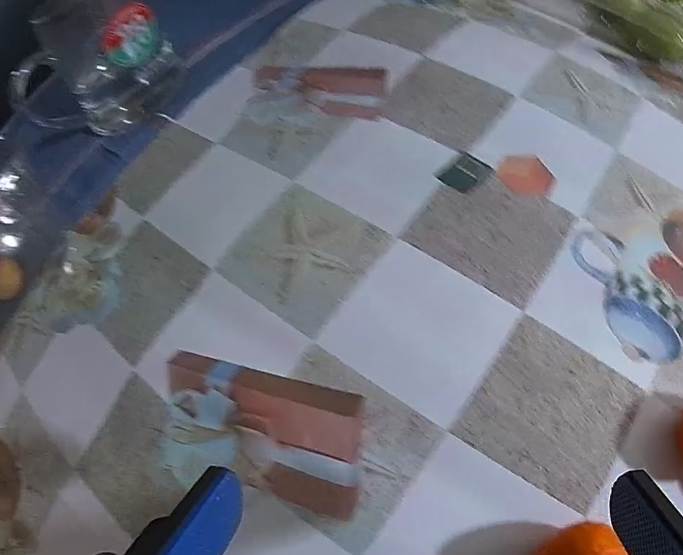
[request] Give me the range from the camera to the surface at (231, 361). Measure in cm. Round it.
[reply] About 19 centimeters.
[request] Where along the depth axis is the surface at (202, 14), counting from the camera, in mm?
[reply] About 353 millimeters.
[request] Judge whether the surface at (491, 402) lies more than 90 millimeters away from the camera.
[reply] Yes.
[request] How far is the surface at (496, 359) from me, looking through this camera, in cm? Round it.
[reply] About 17 centimeters.
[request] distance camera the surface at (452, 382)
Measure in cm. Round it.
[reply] About 17 centimeters.
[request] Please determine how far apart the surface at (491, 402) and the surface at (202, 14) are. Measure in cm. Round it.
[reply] About 41 centimeters.
